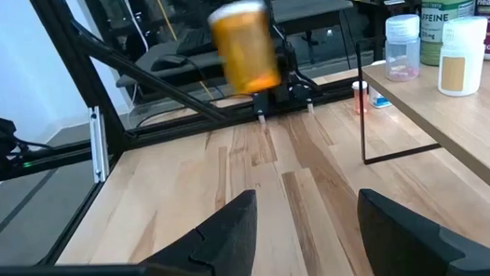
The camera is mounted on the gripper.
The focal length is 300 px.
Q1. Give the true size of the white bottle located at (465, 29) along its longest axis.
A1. 65 mm.

